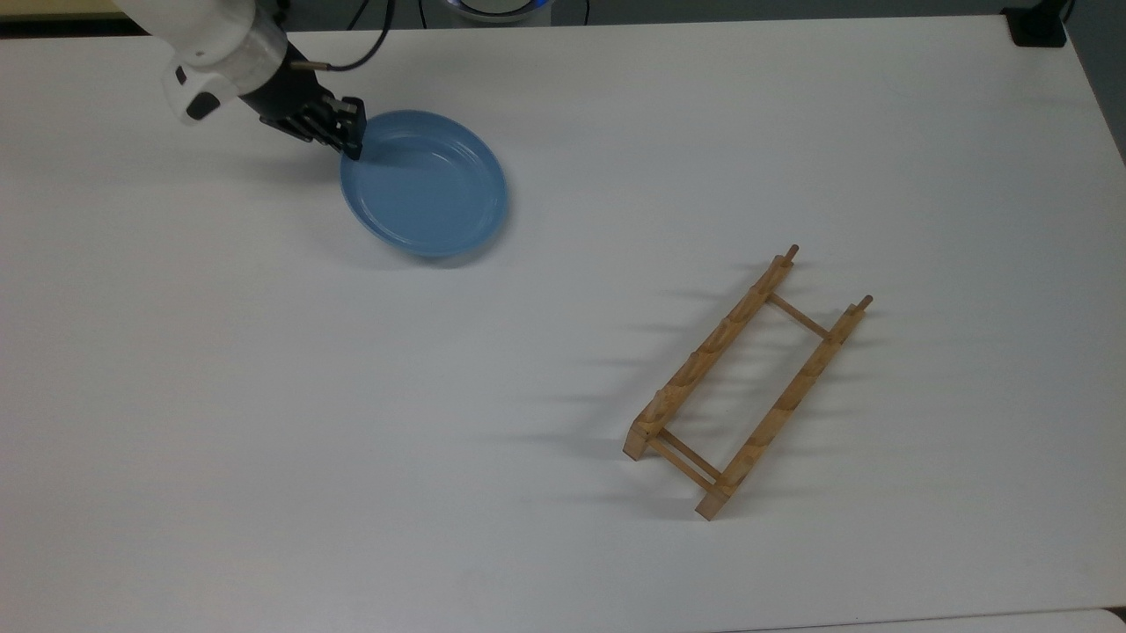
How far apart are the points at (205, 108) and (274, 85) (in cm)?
6.7
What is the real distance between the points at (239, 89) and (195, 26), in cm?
7.9
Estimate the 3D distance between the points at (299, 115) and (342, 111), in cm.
5.2
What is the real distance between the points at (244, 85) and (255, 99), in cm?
3.0
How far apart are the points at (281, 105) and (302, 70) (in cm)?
4.1
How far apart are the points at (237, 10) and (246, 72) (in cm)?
5.5
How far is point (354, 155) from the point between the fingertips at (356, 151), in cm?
1.9
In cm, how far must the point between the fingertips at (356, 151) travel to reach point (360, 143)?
2.4
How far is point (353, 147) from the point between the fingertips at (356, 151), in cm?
2.8
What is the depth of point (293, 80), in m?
0.768
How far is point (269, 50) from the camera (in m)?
0.726
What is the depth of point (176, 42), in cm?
68.3
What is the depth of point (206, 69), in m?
0.713
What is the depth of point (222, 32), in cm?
68.6
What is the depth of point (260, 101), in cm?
77.0
